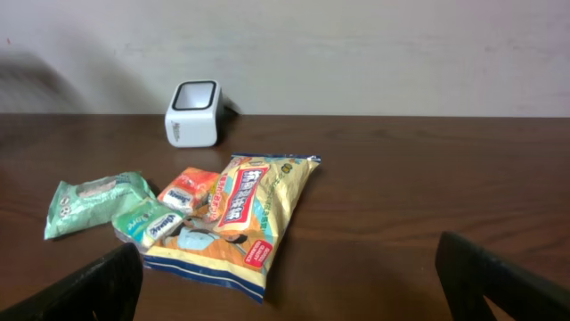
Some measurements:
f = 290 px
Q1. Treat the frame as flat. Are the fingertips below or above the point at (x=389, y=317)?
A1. above

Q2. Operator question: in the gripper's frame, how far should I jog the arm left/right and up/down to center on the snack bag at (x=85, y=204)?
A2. left by 23.1 centimetres; down by 11.6 centimetres

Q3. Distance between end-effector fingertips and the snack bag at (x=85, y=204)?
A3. 33.2 centimetres

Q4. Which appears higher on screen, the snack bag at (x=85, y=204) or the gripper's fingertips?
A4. the snack bag at (x=85, y=204)

